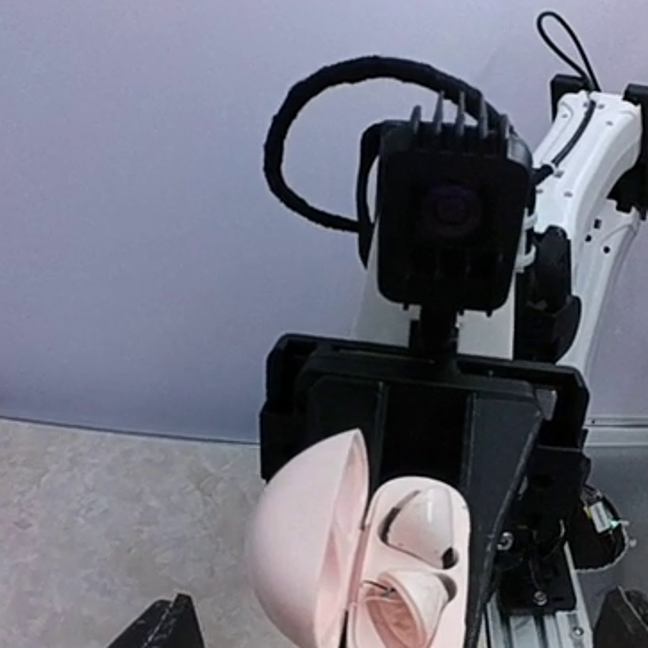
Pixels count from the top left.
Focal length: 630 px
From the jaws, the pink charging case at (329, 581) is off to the left as seen in the photo.
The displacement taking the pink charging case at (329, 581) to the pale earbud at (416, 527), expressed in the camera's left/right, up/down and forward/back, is 1.5cm right, 0.4cm up and 1.8cm forward.
